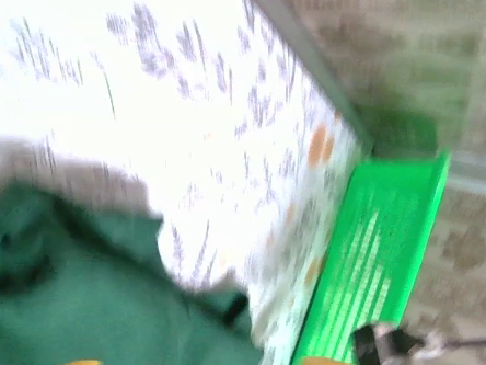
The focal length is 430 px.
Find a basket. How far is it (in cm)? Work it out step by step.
Position in the image: (384, 220)
Endpoints: (327, 251), (413, 279)
Size in the image = √((413 − 327)² + (279 − 251)²) = 90 px
True size ≈ 10.7 cm
Depth = focal length × true size / size in the image = 430 × 10.7 / 90 = 51.1 cm
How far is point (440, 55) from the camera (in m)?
0.318
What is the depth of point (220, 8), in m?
0.205
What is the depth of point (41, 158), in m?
0.145
